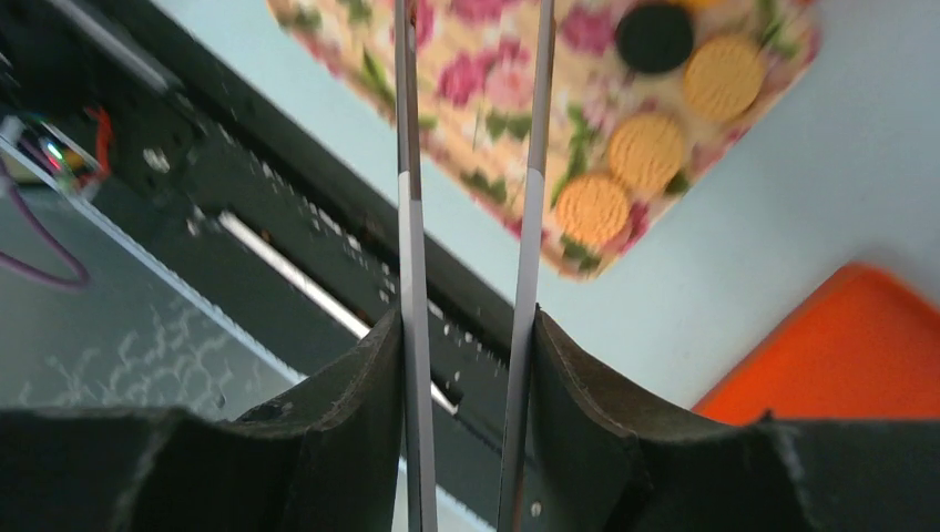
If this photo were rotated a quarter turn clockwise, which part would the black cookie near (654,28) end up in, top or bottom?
Bottom

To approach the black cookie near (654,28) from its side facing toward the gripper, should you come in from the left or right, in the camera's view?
Left

